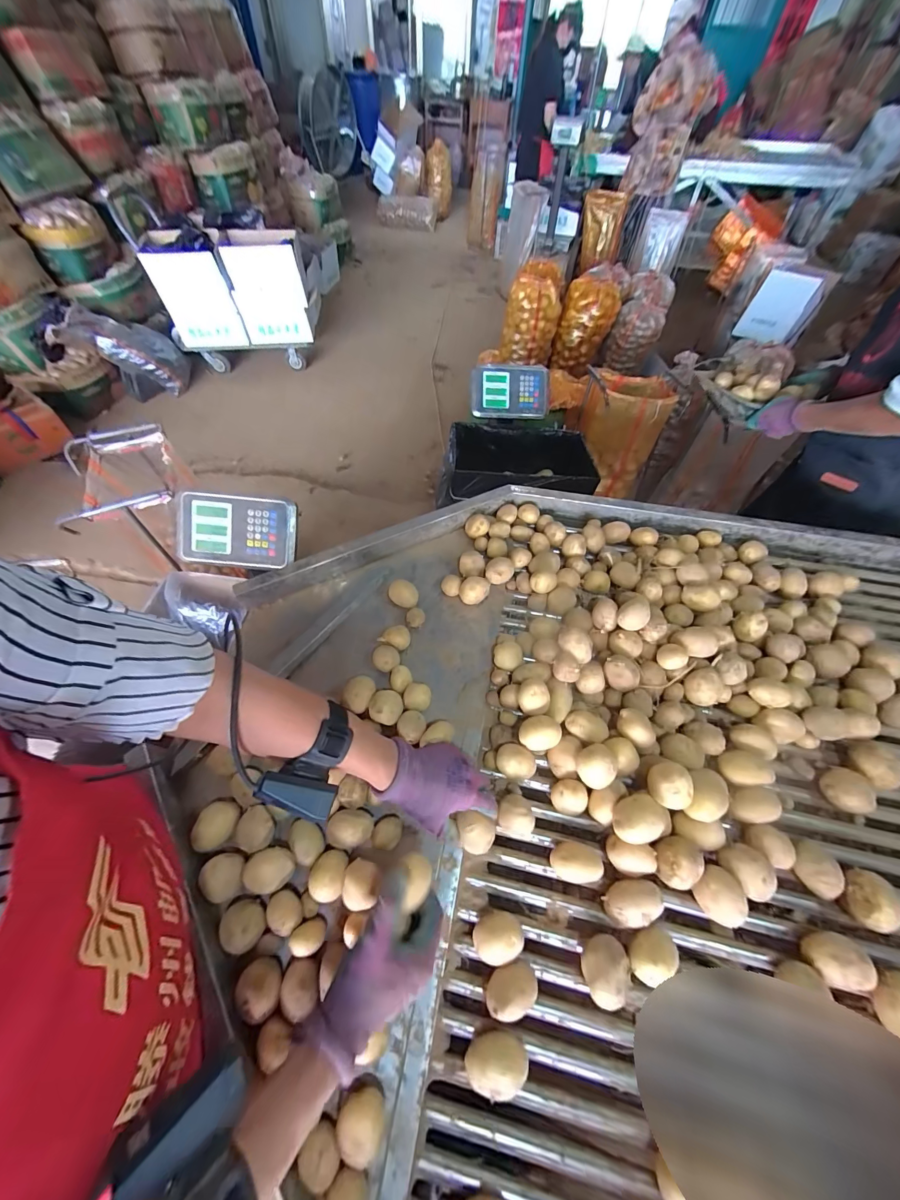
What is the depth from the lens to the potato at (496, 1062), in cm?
36.5
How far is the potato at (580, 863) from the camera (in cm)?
45.5
